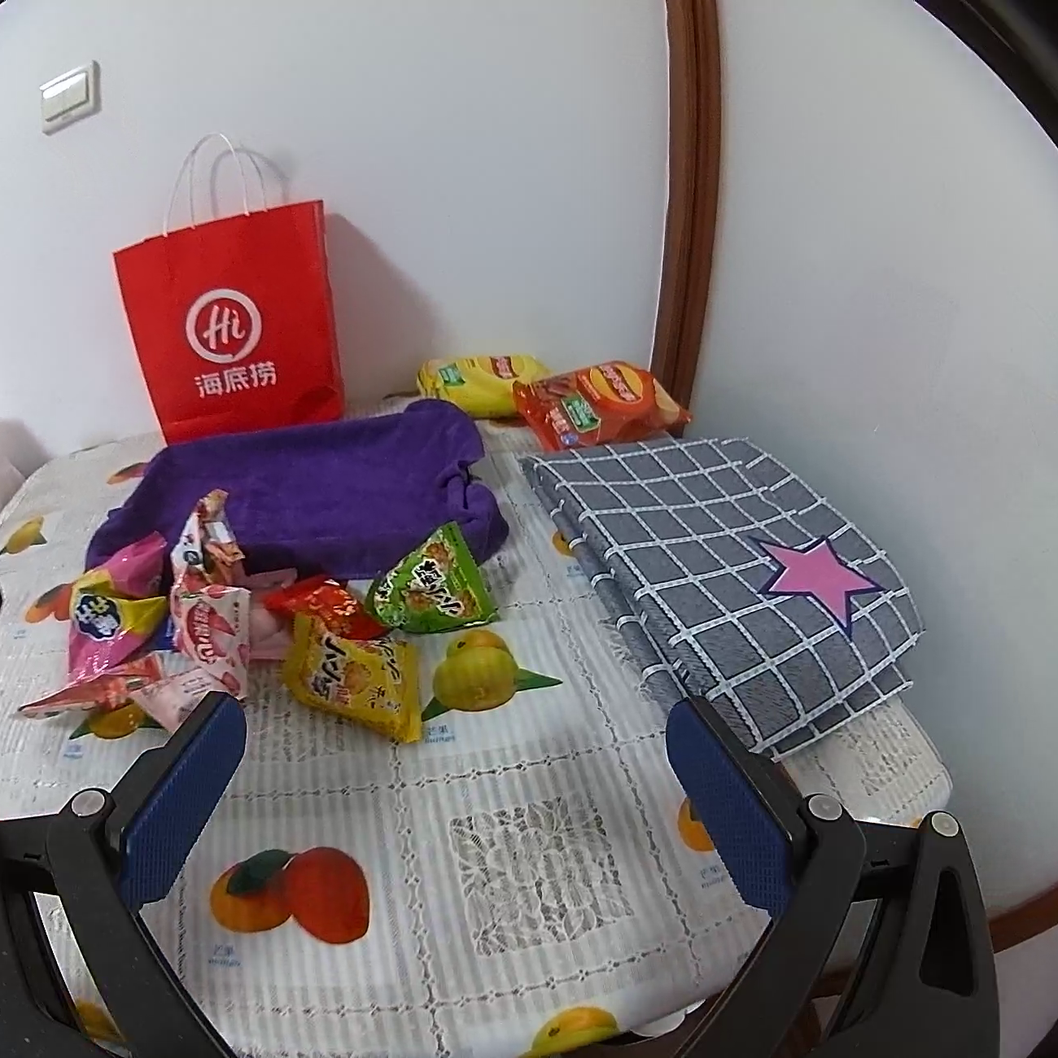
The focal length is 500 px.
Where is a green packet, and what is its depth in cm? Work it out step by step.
Pixel: (435, 591)
Endpoints: (377, 619), (479, 568)
Size in pixels = sqrt((479 - 377)^2 + (619 - 568)^2) = 114 px
Actual size: about 7.1 cm
Distance from the camera = focal length * actual size / size in pixels = 500 * 7.1 / 114 = 31.1 cm
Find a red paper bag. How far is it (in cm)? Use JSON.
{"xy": [232, 326], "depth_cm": 45.3}
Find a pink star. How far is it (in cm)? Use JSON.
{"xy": [821, 581], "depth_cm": 30.8}
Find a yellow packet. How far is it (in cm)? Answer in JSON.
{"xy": [358, 676], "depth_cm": 25.7}
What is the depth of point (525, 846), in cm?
21.6
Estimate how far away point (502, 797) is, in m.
0.237
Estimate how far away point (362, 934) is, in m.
0.180
